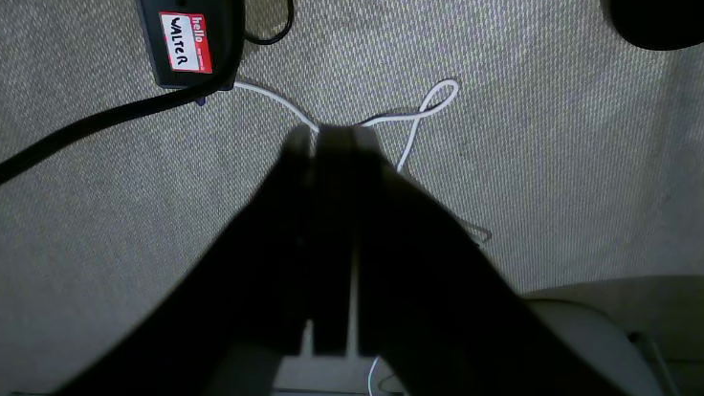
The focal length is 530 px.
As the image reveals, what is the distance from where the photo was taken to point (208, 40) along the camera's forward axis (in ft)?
2.15

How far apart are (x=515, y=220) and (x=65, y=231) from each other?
0.91 meters

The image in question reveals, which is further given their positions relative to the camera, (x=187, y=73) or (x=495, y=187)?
(x=495, y=187)

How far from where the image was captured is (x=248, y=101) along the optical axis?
84.5cm

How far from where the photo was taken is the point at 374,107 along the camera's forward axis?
33.56 inches

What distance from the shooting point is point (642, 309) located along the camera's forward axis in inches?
53.32

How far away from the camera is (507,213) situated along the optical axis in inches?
41.64

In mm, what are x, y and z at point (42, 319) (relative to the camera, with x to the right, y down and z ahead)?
(-754, 298, 1252)

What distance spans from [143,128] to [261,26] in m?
0.28

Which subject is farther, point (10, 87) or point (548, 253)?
point (548, 253)

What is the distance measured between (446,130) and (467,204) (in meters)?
0.20

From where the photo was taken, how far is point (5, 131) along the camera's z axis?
860mm

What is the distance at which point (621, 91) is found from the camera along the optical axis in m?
0.86

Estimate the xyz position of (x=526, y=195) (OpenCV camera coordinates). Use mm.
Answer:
(338, -4, 1025)

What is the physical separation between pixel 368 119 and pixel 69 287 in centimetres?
80.0

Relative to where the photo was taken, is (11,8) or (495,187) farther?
(495,187)

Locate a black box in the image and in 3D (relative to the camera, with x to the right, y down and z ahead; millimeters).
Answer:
(183,41), at (-211, -195, 657)

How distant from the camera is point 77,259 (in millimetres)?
1094
